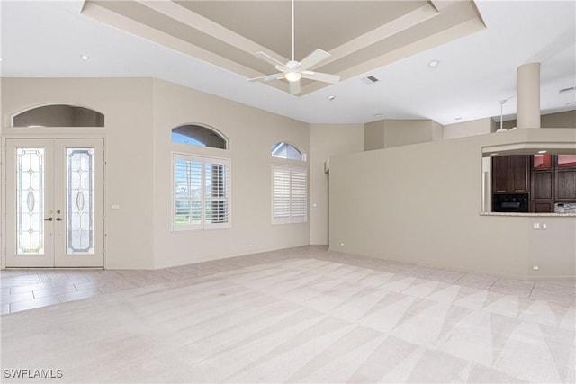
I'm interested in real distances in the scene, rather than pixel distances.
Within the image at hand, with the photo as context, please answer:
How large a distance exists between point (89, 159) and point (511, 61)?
7.79 metres

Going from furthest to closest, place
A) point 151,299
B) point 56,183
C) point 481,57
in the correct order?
point 56,183
point 481,57
point 151,299

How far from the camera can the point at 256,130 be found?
7.55m

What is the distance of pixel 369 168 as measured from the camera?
699 centimetres

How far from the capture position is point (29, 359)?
8.23 ft

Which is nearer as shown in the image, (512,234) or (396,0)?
(396,0)

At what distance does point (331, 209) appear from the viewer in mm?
7770

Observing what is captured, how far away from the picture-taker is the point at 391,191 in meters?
6.62

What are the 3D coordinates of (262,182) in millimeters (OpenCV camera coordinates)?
(-659, -254, 7676)

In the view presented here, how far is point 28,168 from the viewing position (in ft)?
18.8

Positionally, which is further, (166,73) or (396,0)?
(166,73)

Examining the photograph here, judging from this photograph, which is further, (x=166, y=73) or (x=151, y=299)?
(x=166, y=73)

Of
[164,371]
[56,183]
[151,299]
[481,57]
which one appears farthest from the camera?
[56,183]

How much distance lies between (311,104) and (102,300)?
5.71 metres

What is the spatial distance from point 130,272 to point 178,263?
86cm

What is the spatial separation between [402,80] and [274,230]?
4.63 meters

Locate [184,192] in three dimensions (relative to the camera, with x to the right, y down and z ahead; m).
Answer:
(-2.17, 0.02, 6.22)

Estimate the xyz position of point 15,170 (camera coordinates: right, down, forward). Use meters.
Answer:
(-5.17, -0.41, 5.67)

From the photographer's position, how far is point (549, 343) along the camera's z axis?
2.77m

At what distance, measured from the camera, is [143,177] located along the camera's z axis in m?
5.71

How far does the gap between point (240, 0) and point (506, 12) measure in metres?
3.35

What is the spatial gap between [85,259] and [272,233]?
4.08m

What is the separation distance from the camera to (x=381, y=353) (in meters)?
2.58
